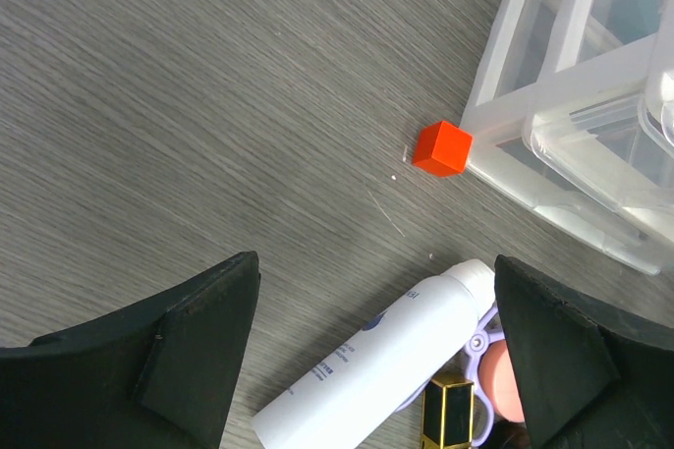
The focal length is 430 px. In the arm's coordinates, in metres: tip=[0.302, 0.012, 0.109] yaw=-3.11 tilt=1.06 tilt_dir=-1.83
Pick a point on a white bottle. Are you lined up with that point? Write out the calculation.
White bottle: at (347, 395)
Where the gripper would land, going straight down: (298, 265)
Error right in the picture ≈ 0.015 m
Error up in the picture ≈ -0.062 m
Picture right, in the arm's axes = (cos(yaw), sin(yaw)) = (cos(-3.11), sin(-3.11)) = (-1.000, -0.032)
Picture up, in the arm's axes = (-sin(yaw), cos(yaw)) = (0.032, -1.000)
Move = error right * picture right + error up * picture up = 0.015 * (-1.000, -0.032) + (-0.062) * (0.032, -1.000) = (-0.017, 0.062) m
Goal = tip + move = (0.302, 0.012) + (-0.017, 0.062) = (0.285, 0.074) m
Length of the move = sqrt((-0.017)^2 + 0.062^2) = 0.064 m
Lined up (within 0.02 m)? 0.064 >= 0.02, so no
